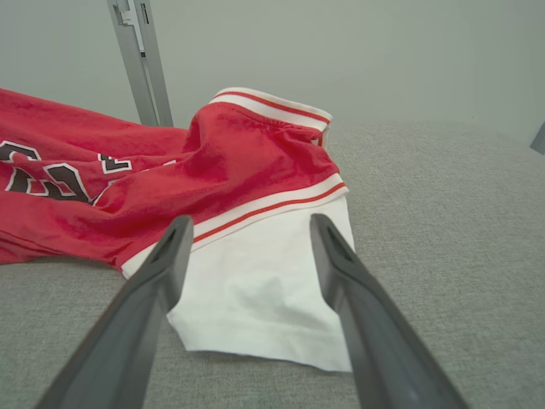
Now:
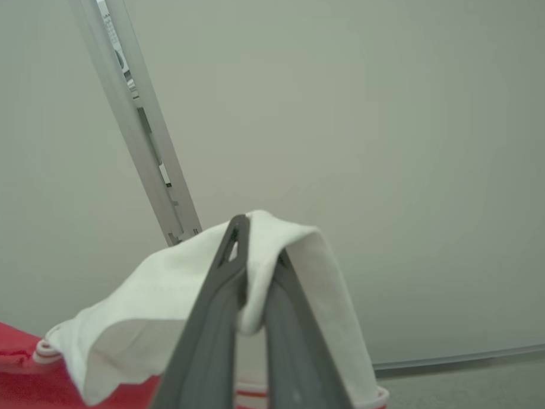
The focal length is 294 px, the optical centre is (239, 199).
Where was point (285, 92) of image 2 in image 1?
out of view
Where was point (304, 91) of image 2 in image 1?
out of view
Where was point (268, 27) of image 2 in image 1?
out of view
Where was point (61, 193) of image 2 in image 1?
out of view
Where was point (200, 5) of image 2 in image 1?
out of view
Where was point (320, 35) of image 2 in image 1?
out of view
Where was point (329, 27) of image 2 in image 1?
out of view
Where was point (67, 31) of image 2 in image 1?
out of view
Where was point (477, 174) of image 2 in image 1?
out of view
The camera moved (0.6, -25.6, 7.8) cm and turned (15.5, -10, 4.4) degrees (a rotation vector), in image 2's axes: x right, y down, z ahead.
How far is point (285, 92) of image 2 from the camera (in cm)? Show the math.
In image 1: out of view, so can't triangulate
Estimated depth ≈ 38.9 cm
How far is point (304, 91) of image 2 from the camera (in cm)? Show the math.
In image 1: out of view, so can't triangulate
Estimated depth ≈ 38.6 cm
